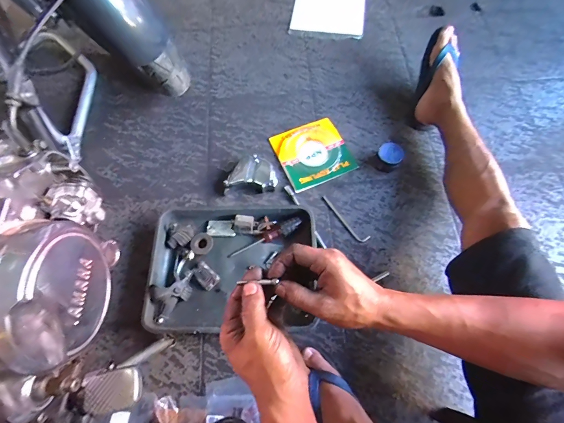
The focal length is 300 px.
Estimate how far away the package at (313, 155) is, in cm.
80.8
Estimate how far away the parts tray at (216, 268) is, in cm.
67.9
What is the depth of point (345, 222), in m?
0.740
